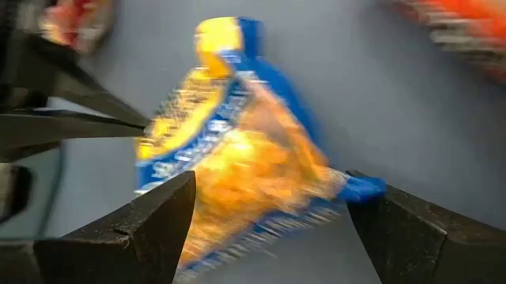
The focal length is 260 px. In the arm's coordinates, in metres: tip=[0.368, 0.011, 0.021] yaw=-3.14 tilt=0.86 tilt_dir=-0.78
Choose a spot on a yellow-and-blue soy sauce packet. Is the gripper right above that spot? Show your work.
Yellow-and-blue soy sauce packet: at (231, 130)
Spot straight below the gripper: (276, 183)
Offset right in the picture ≈ -0.013 m
Offset up in the picture ≈ 0.022 m
Picture right, in the arm's axes = (cos(yaw), sin(yaw)) = (cos(-3.14), sin(-3.14)) = (-1.000, -0.002)
Picture up, in the arm's axes = (-sin(yaw), cos(yaw)) = (0.002, -1.000)
Move = offset right × picture right + offset up × picture up = -0.013 × (-1.000, -0.002) + 0.022 × (0.002, -1.000) = (0.013, -0.022) m
Target = tip + move = (0.368, 0.011) + (0.013, -0.022) = (0.381, -0.011) m
Distance to move = √(0.013² + (-0.022)²) = 0.026 m
Lined up (within 0.02 m)? 0.026 ≥ 0.02, so no
